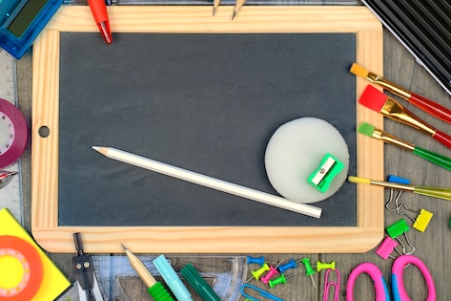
Prompt: How far apart, point to point, are the round white eraser at pixel x=304, y=158 and the white pencil at pixel x=209, y=181 (m)? Round it. Number only.
Response: 0.07

Prompt: Is the width of the round white eraser at pixel x=304, y=158 above 0.1 m?
Response: Nope.

Prompt: How long is the white pencil at pixel x=209, y=181 in actual size (m)? Round it. Number only.
Response: 0.18

Prompt: Next: overall length of the wooden blackboard frame at pixel x=200, y=235. Measure in m. Round it. Number only.
Response: 0.26

Prompt: Find the depth of the white pencil at pixel x=209, y=181. Measure in m. Round it. Number only.
Response: 0.60

